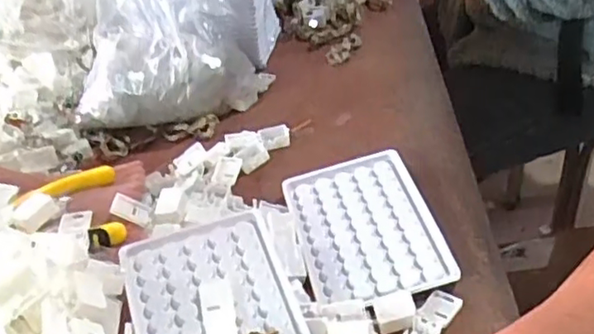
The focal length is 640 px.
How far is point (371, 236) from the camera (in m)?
0.44
